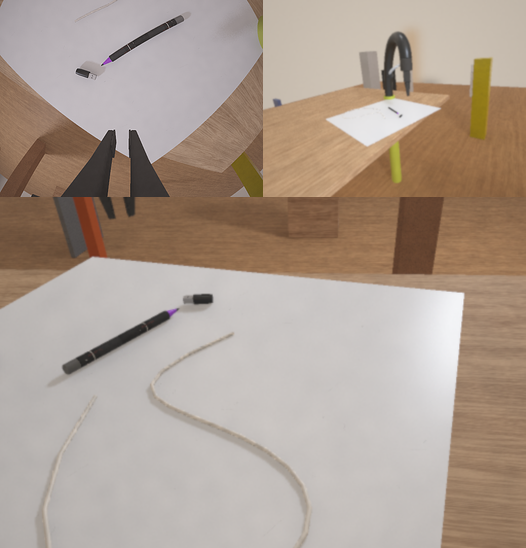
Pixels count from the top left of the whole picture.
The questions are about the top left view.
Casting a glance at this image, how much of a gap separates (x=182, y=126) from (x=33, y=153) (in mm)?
1555

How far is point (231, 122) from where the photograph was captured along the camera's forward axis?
250 mm

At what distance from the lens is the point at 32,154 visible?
3.480ft

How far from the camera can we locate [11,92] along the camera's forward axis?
1.023 meters

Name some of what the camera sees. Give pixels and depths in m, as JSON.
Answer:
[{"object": "pen", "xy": [143, 39], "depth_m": 0.174}, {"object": "plug", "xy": [86, 74], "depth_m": 0.192}]

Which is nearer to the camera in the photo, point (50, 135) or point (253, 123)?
point (253, 123)

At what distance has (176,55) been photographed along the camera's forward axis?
193 mm

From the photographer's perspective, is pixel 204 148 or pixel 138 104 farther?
pixel 204 148

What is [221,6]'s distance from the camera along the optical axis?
6.00 inches

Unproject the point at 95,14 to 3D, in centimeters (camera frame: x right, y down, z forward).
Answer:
(-5.6, -12.8, 16.6)

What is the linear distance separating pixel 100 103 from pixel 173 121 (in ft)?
0.467

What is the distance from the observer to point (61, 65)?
19.7 cm

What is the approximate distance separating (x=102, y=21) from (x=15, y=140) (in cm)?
214.2

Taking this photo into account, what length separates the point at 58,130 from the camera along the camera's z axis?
1.201 metres

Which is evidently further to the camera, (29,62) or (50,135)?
(50,135)

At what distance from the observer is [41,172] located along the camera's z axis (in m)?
1.595

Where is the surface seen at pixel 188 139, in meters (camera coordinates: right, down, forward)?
(0.125, 0.091, 0.262)

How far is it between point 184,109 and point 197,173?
1930mm
